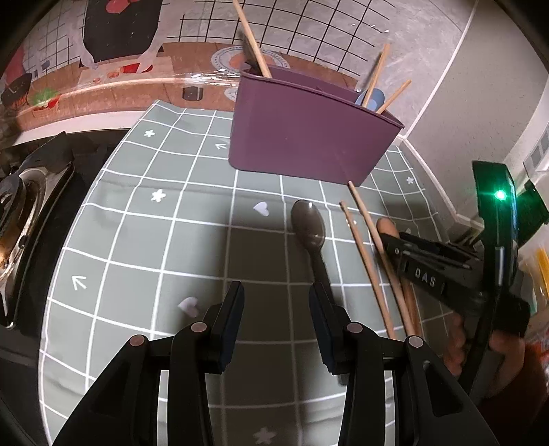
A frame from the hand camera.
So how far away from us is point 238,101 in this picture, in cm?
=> I'd say 16.3 centimetres.
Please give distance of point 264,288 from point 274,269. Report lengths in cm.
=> I get 1.8 centimetres.
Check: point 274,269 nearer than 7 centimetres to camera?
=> No
